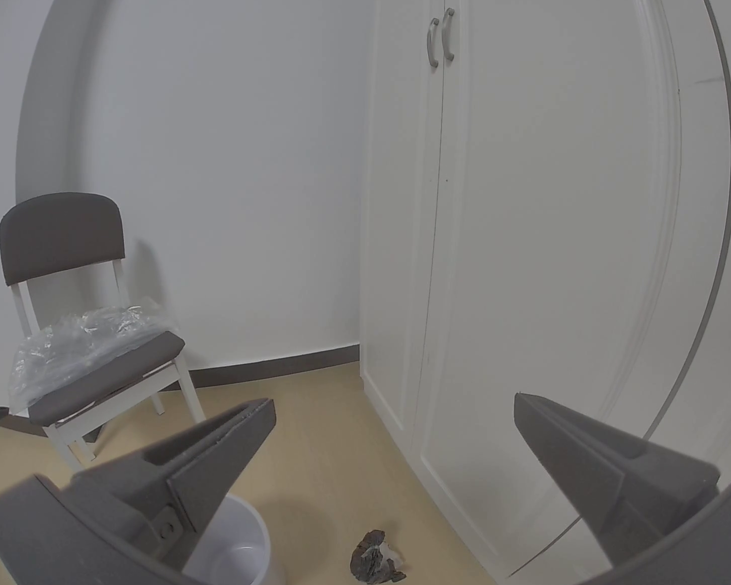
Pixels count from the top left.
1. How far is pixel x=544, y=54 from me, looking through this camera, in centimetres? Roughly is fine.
18 centimetres or so.
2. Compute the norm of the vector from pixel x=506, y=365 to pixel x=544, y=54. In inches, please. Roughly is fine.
Roughly 16 inches in a straight line.
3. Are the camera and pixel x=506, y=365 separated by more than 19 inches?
no
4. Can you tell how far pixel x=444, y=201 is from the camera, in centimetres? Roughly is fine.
That's 41 centimetres.
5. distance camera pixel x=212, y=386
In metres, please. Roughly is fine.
It's roughly 1.01 metres from the lens.
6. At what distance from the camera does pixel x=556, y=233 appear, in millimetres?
236 millimetres or so.
